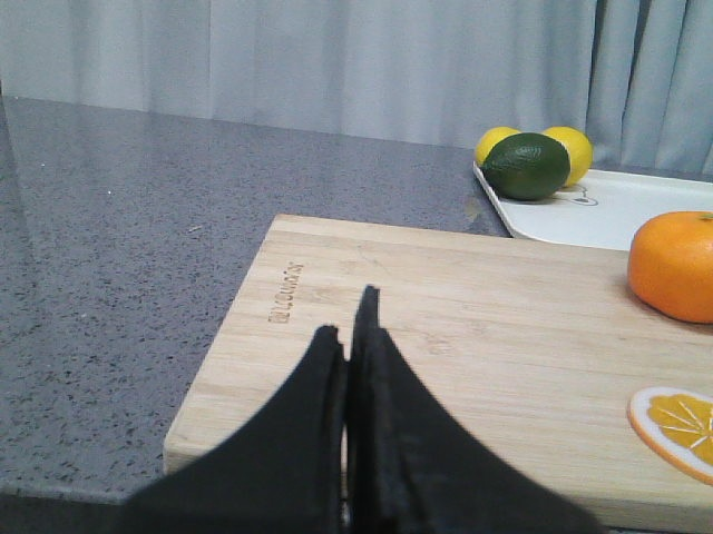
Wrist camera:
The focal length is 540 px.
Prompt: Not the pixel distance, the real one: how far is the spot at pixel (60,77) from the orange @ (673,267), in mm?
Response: ~759 millimeters

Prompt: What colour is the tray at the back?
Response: The tray is white.

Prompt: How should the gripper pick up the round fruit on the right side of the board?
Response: Gently, around its sides

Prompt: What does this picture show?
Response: A dark gripper reaches over a wooden board with a round fruit and a citrus slice on it, with more fruit on a white tray behind, all on a speckled countertop.

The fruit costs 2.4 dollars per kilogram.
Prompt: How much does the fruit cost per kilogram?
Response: 2.4 dollars

